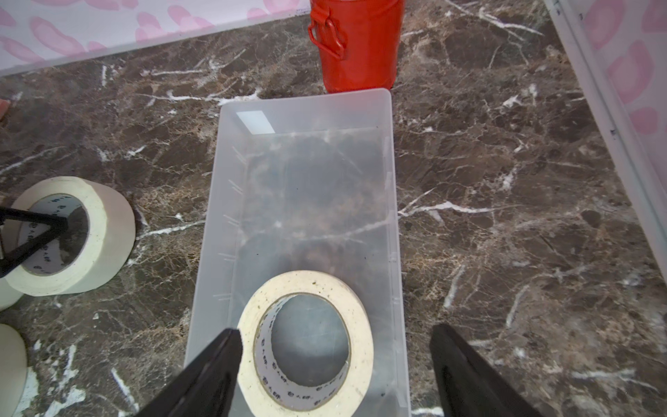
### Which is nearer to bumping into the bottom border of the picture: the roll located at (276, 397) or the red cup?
the roll

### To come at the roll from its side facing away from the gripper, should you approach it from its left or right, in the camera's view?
left

